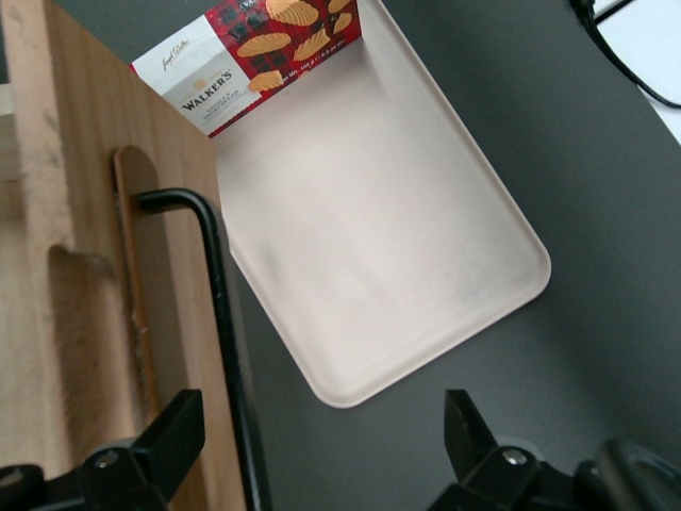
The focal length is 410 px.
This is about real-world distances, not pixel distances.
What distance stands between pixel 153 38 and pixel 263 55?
0.550 ft

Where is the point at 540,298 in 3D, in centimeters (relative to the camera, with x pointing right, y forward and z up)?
(19.3, 40.5, -4.2)

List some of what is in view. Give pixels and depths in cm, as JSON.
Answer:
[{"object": "black handle", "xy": [218, 319], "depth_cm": 16.5}]

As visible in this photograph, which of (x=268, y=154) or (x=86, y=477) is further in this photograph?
(x=268, y=154)

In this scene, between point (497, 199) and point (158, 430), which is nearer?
point (158, 430)

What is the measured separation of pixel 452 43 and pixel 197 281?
36.2 cm

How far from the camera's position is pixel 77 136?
14.2 cm

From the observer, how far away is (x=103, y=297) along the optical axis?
0.486 ft

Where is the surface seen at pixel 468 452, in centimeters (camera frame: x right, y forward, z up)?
(3.3, 10.8, -5.2)

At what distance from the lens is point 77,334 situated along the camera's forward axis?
0.439 ft

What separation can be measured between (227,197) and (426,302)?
0.23 m

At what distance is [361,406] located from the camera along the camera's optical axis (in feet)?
1.38

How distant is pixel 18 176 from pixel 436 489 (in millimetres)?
435

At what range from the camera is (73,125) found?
142 millimetres

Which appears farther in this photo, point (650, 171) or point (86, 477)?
point (650, 171)

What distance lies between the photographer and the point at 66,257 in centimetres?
13.7

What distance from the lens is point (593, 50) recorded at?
1.327 feet

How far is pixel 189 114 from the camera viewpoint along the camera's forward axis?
0.38 m
